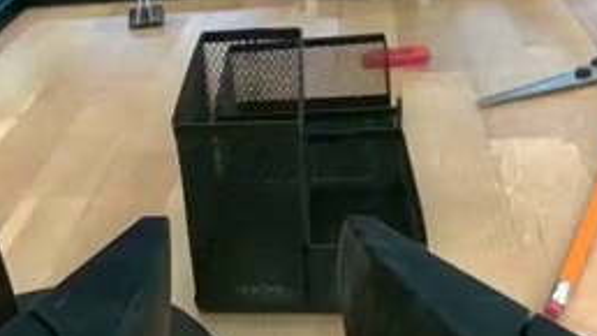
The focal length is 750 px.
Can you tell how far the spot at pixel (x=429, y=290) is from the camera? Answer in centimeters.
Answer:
I'd say 8.3 centimeters.
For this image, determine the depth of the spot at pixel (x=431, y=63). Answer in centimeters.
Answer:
Looks like 57.6 centimeters.
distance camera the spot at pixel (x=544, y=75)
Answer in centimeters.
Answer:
Approximately 54.8 centimeters.
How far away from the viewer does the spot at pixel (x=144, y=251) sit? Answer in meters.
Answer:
I'd estimate 0.090 meters.
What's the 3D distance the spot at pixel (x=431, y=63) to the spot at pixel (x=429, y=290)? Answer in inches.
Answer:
Just about 20.0 inches.
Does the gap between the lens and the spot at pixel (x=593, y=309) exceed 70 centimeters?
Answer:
Nope.
